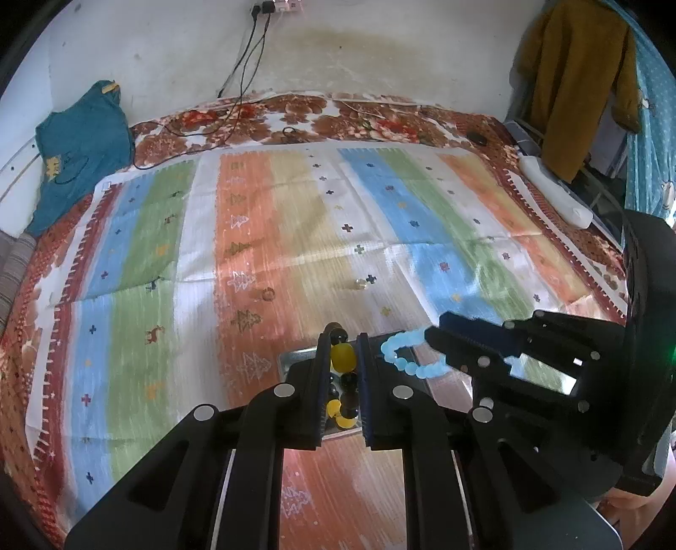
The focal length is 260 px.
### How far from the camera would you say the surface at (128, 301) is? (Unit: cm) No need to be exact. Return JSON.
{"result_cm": 30}

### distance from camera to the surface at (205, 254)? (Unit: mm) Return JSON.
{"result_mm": 377}

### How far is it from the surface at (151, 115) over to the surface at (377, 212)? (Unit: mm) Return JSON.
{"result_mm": 936}

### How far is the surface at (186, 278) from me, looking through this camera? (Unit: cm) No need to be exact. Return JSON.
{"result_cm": 34}

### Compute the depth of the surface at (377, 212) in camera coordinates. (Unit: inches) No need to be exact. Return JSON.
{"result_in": 19}

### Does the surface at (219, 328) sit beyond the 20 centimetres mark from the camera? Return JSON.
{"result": true}

